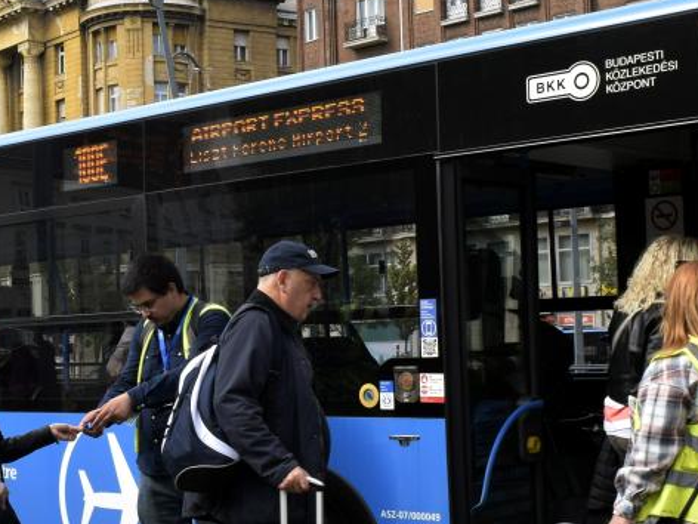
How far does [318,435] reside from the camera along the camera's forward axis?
4.94m

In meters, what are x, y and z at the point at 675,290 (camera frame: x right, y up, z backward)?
(1.11, -0.10, -4.95)

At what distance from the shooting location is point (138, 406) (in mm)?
5865

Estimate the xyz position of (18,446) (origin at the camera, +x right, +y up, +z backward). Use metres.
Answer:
(-1.41, -0.78, -5.90)

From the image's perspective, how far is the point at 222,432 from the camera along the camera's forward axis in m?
4.80

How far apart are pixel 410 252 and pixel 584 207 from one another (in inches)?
57.6

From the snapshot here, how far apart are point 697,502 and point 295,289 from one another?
5.06ft

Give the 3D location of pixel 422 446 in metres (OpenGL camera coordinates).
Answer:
(0.31, -0.79, -6.04)

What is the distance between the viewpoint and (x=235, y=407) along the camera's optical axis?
15.5 feet

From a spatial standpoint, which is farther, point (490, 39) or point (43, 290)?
point (43, 290)

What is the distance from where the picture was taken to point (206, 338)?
5.56 m

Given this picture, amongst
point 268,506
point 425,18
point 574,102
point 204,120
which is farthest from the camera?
point 425,18

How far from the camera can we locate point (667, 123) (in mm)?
5467

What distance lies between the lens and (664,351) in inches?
194

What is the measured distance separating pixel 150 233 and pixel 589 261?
2.25 m

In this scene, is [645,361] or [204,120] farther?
[204,120]

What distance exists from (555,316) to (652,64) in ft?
5.37

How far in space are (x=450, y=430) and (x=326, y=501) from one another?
0.76 m

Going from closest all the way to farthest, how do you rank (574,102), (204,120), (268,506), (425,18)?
1. (268,506)
2. (574,102)
3. (204,120)
4. (425,18)

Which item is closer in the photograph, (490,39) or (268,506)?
(268,506)

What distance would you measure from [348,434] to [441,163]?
4.16 feet

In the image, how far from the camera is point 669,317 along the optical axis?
495cm

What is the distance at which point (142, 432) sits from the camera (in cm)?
605
